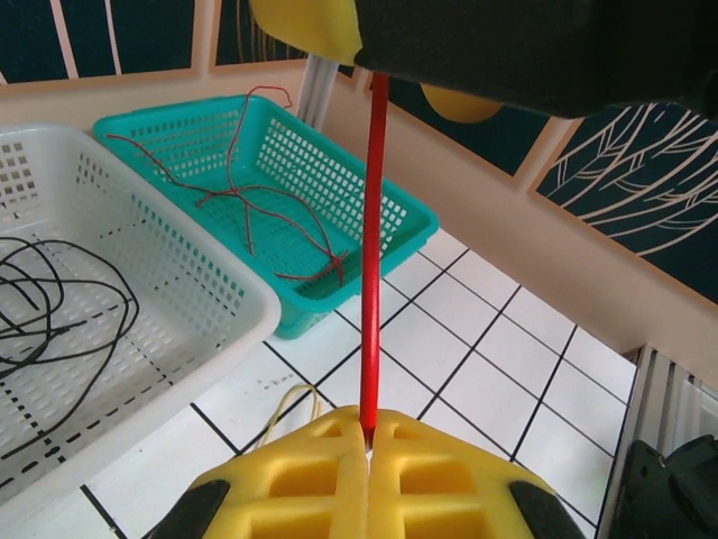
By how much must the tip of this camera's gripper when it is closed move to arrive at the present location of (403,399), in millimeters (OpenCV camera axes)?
(49, 103, 384)

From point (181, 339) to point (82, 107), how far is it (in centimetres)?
33.7

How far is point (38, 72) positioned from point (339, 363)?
465 mm

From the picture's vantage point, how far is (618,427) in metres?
0.547

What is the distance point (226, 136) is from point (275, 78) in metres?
0.208

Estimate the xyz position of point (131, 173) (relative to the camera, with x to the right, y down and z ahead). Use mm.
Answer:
(-225, -98, 440)

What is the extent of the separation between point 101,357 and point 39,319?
6.3 centimetres

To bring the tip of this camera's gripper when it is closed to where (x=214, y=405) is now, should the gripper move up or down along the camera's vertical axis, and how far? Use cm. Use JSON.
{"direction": "down", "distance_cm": 8.9}

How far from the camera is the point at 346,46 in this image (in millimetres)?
67

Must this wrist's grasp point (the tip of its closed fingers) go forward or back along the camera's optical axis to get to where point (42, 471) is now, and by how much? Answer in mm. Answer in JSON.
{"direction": "forward", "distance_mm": 230}

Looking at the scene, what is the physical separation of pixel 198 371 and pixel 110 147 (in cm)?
29.4

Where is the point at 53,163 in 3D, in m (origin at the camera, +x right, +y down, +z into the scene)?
(-0.322, -0.115, 0.466)

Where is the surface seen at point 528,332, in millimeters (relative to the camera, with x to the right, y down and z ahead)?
(243, 86, 625)

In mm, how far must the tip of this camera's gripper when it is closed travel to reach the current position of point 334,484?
27

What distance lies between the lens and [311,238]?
2.005 ft

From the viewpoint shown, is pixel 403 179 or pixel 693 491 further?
pixel 403 179

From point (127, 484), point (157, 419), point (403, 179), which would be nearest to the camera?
point (157, 419)

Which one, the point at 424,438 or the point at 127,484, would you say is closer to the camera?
the point at 424,438

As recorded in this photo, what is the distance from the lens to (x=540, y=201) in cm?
70.8

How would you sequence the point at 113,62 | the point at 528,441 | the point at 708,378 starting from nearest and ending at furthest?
the point at 528,441
the point at 113,62
the point at 708,378

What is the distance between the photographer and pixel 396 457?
7.1 centimetres

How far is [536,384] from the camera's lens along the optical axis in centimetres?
55.6

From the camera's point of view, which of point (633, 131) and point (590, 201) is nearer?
point (633, 131)

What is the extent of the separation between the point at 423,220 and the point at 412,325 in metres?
0.133

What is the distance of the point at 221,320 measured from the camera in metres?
0.419

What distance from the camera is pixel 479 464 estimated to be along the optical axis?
6.9 cm

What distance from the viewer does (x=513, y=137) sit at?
2.284ft
